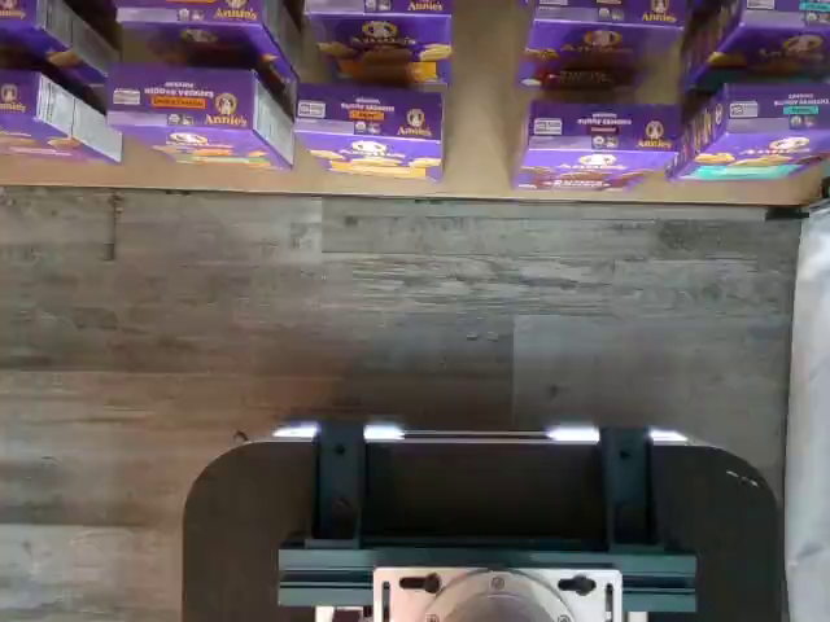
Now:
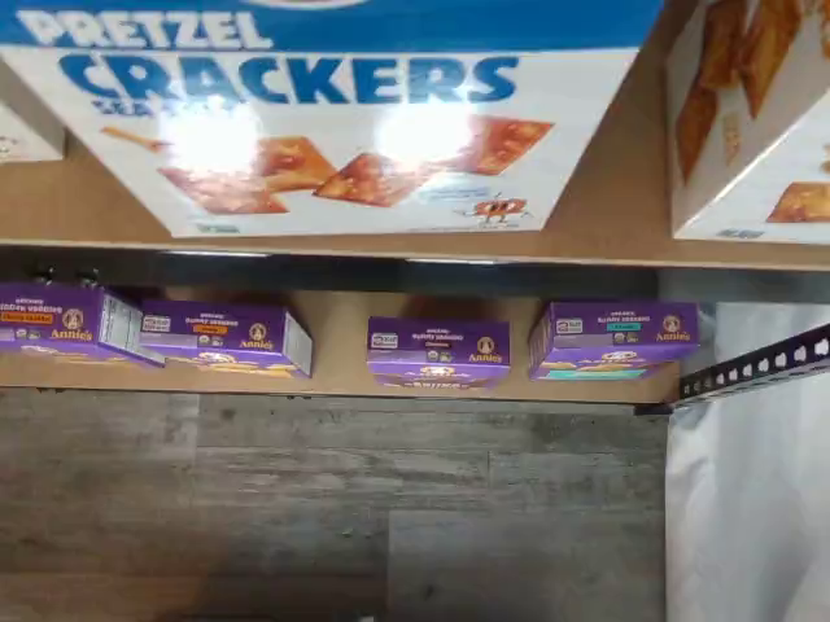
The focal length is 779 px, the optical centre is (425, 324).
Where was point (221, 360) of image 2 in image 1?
[368, 153]
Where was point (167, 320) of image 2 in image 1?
[322, 105]
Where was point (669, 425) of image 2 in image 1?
[803, 230]
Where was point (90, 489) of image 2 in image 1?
[220, 292]
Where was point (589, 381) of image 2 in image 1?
[730, 182]
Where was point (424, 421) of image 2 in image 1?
[549, 228]
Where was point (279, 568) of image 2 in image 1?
[407, 368]
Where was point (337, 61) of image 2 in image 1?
out of view
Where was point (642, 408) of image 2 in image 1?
[780, 211]
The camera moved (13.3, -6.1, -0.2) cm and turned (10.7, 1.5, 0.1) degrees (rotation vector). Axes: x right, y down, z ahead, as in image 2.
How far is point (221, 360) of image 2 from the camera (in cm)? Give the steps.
Match in image 1: (368, 153)
Lens distortion: small
With the camera's turn undone = (368, 153) rotated by (-10.7, -1.5, -0.1) degrees = (349, 301)
Shift in x = 349 - 221 = 128 px
Pixels from centre = 349 - 425 = -76 px
Depth = (focal length * move right - pixels from centre * move ahead) / shift = (779 * 13.3 - (-76) * (-0.2)) / 128 = (10360.7 - 15.2) / 128 = 10345.5 / 128 = 80.8 cm
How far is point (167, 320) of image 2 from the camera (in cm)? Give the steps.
Match in image 1: (322, 105)
Lens distortion: small
With the camera's turn undone = (322, 105) rotated by (-10.7, -1.5, -0.1) degrees = (305, 255)
Shift in x = 305 - 167 = 138 px
Pixels from centre = 305 - 425 = -120 px
Depth = (focal length * move right - pixels from centre * move ahead) / shift = (779 * 13.3 - (-120) * (-0.2)) / 138 = (10360.7 - 24) / 138 = 10336.7 / 138 = 74.9 cm
